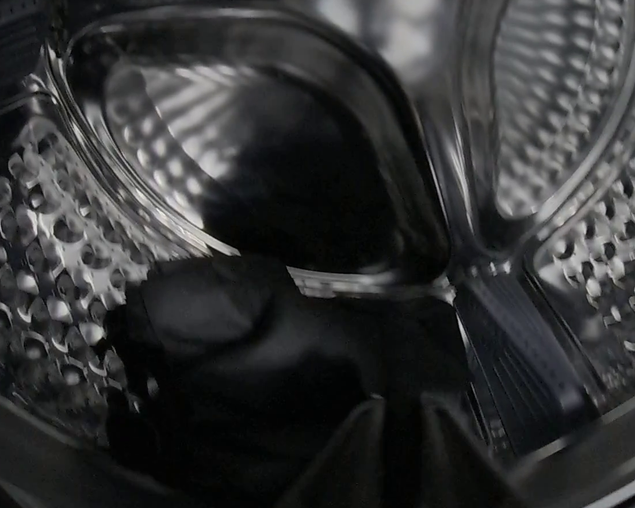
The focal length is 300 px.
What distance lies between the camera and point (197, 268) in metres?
0.188

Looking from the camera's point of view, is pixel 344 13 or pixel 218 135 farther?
pixel 218 135

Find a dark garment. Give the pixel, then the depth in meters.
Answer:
(224, 343), 0.163 meters

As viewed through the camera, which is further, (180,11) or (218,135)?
(218,135)

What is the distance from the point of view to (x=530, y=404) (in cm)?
14.2

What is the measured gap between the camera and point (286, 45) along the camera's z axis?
0.155 m

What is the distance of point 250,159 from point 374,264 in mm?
143

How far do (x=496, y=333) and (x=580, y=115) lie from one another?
0.217 meters

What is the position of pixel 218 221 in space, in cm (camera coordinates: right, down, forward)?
(-8.7, -2.7, 26.4)

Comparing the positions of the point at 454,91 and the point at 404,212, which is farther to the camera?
the point at 404,212

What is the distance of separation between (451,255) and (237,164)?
198 millimetres

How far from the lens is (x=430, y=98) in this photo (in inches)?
6.70

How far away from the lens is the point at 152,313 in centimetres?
17.1

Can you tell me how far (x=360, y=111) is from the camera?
18.1cm

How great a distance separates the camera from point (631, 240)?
15.0 cm

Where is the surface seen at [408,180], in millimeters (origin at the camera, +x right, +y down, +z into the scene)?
(67, -56, 214)

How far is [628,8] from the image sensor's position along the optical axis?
0.109 metres

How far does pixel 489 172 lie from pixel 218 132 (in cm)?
21.0
